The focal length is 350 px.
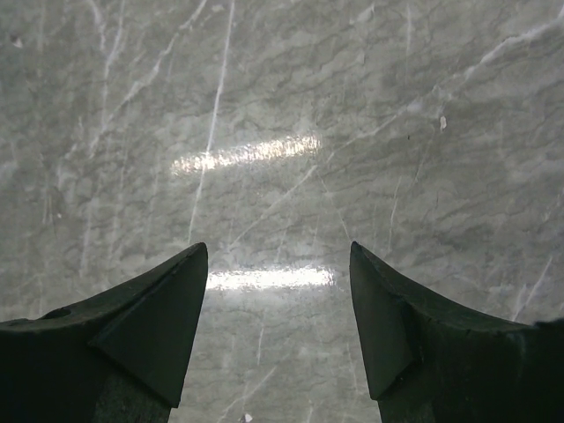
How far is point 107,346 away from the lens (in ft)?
0.227

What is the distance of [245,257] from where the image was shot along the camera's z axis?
0.858ft

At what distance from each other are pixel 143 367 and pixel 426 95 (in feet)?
0.673

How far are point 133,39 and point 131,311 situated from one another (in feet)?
0.861

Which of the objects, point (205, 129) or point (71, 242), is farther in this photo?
point (71, 242)

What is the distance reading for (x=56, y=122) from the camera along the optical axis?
0.305 m

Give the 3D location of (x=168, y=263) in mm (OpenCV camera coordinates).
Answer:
(-41, 18, 118)

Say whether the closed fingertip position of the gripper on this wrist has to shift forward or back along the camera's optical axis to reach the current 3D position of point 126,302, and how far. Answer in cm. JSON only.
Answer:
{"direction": "back", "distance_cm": 6.5}

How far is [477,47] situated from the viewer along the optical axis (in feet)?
0.655

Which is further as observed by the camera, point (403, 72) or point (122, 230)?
point (122, 230)

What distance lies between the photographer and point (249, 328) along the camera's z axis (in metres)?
0.267

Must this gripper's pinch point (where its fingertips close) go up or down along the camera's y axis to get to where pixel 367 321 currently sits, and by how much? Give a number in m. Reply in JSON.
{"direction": "down", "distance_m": 0.018}

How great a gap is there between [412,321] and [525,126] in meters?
0.180

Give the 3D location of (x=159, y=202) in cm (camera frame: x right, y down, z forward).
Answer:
(-10.5, -0.6, 28.0)

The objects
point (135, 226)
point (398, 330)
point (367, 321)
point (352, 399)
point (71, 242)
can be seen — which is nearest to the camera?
point (398, 330)

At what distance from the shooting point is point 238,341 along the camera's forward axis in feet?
0.892

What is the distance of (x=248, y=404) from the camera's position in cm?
27.6

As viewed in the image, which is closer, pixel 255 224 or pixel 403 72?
pixel 403 72

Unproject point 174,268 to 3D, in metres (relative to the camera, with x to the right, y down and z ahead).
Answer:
(-0.037, 0.019, 0.111)

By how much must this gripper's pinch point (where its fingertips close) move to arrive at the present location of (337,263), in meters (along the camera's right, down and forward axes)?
(0.039, 0.019, 0.091)

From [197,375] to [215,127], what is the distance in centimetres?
20.4

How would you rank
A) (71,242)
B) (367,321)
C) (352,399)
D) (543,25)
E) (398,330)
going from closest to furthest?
1. (398,330)
2. (367,321)
3. (543,25)
4. (352,399)
5. (71,242)

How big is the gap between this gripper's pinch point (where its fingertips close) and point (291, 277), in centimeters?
10.7

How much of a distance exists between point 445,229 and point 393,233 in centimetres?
3.2

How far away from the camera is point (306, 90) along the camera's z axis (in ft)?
0.765

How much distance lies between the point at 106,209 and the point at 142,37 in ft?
0.474

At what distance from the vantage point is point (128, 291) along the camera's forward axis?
92 mm
